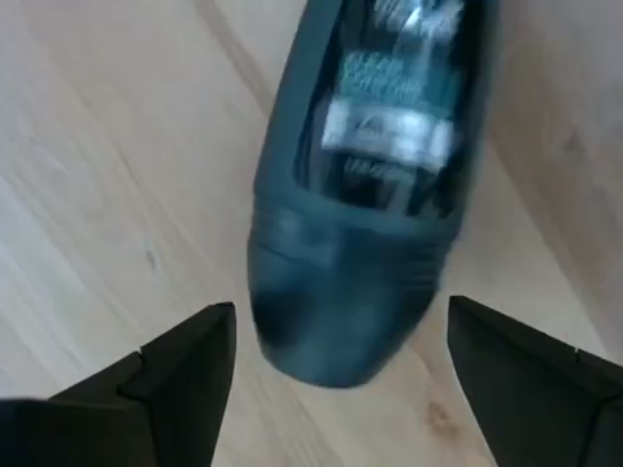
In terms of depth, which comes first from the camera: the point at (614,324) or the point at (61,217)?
point at (614,324)
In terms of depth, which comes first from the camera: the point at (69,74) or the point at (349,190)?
point at (349,190)
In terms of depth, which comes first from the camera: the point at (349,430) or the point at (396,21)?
point at (396,21)
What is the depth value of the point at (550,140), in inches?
4.2
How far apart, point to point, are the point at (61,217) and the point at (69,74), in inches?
1.9
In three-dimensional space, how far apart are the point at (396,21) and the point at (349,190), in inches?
1.3
